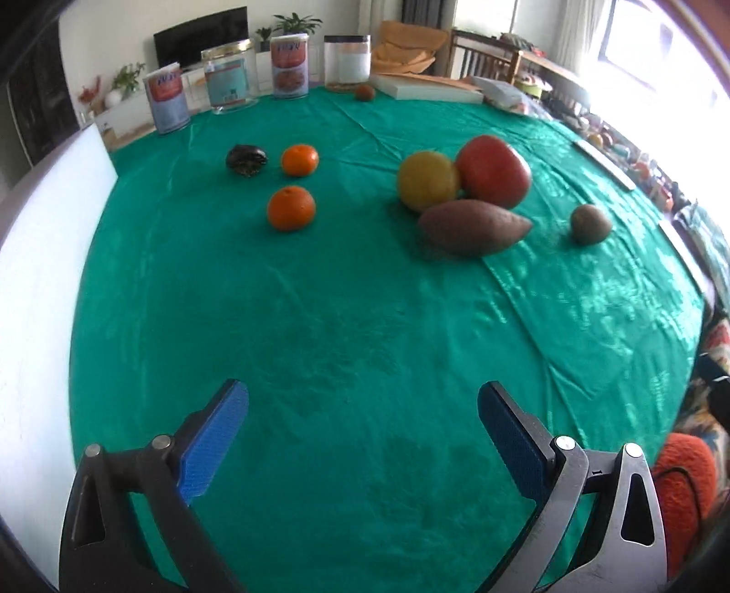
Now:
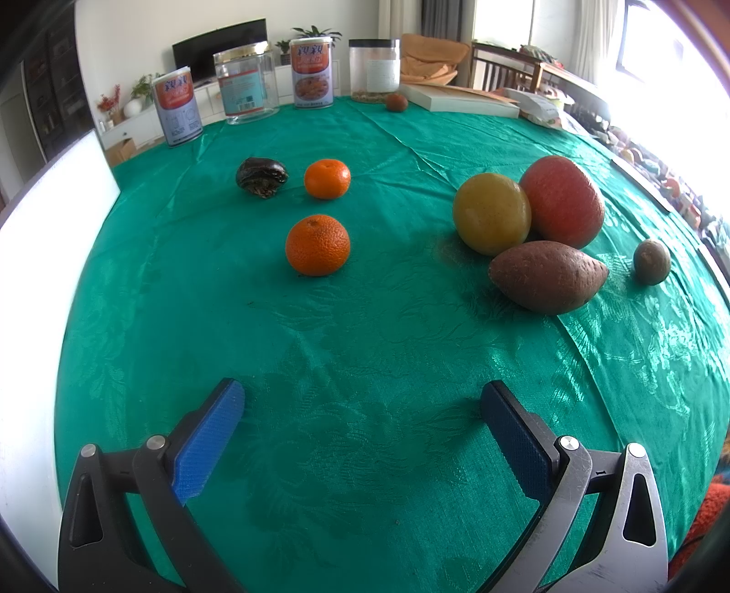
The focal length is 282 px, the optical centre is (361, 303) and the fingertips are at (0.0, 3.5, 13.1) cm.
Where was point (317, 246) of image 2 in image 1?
[289, 207]
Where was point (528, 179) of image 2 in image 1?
[461, 153]
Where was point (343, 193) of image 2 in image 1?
[312, 171]
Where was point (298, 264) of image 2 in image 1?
[275, 221]
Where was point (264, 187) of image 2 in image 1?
[249, 168]
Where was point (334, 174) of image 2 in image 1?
[304, 157]
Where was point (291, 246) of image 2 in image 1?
[270, 209]
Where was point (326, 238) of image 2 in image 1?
[297, 202]
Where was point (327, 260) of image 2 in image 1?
[297, 217]
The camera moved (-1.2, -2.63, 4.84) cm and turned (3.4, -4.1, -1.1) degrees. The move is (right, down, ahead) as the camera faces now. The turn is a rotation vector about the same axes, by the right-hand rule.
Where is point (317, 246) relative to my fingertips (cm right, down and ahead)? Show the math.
Match in image 1: (289, 207)
Lens distortion: too large to triangulate
Estimated depth: about 13.7 cm
Right of the camera = (x - centre x) * depth / focal length = (317 - 361) * 13.7 / 282 = -2.1 cm
Down from the camera = (y - centre y) * depth / focal length = (246 - 303) * 13.7 / 282 = -2.8 cm
Offset = (right, down, depth) - fingertips = (-2.1, -2.8, 13.7) - (0.0, 3.5, 13.1) = (-2.1, -6.3, 0.6) cm
If I closed now, would that point be between the fingertips? no
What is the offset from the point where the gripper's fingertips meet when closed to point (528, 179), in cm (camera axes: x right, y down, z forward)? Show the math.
Match in image 1: (461, 153)
Lens distortion: too large to triangulate
Estimated depth: about 14.7 cm
Right of the camera: about 10.8 cm
Down from the camera: about -8.1 cm
Offset = (right, down, depth) - fingertips = (10.8, -8.1, 14.7) - (0.0, 3.5, 13.1) = (10.8, -11.6, 1.6) cm
If I closed now, would that point be between the fingertips? no
